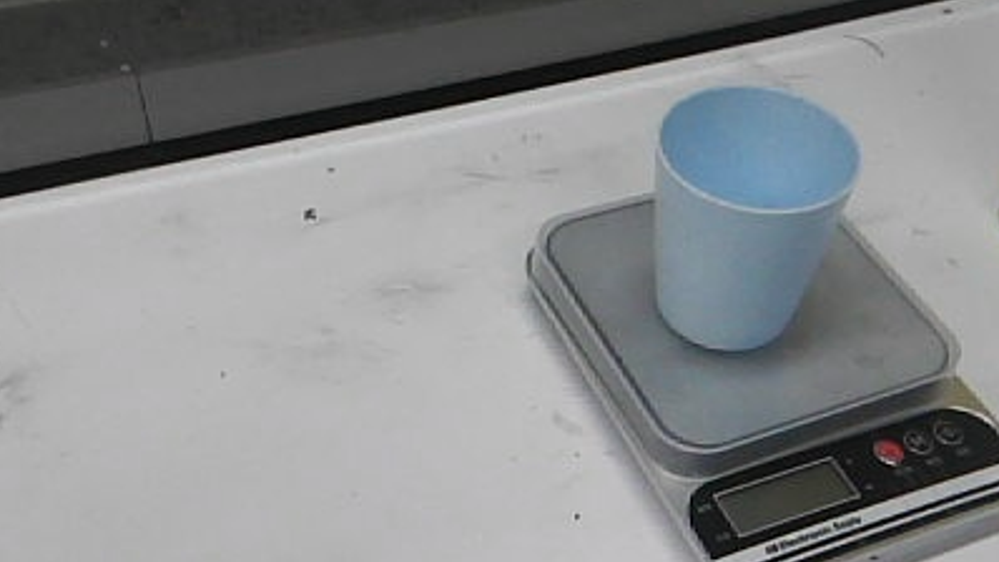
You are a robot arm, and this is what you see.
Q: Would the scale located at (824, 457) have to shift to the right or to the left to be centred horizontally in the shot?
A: Left
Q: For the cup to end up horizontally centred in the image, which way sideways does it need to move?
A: Left
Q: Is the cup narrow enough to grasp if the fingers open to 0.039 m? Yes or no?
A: No
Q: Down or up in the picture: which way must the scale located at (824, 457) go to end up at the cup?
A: Up
